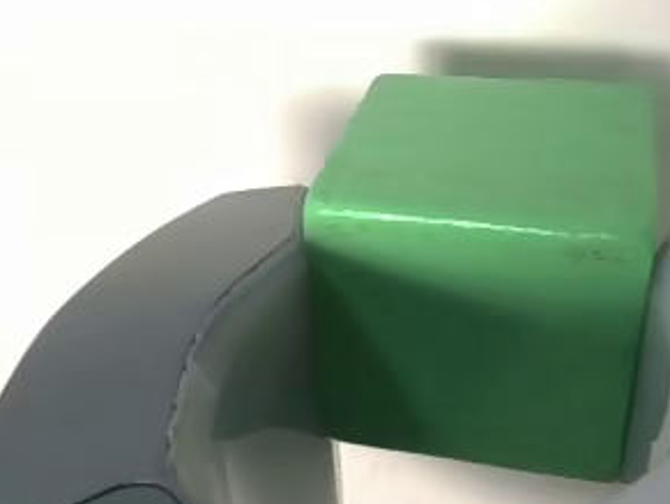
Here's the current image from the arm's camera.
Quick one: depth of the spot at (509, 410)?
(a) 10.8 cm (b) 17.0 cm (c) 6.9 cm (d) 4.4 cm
a

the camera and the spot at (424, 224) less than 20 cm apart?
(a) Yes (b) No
a

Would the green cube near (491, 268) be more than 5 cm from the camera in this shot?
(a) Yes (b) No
a

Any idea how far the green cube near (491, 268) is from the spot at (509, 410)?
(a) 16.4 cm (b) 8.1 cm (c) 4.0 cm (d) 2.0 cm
d

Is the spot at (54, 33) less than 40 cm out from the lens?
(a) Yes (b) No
a

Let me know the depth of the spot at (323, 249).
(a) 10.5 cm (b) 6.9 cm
a

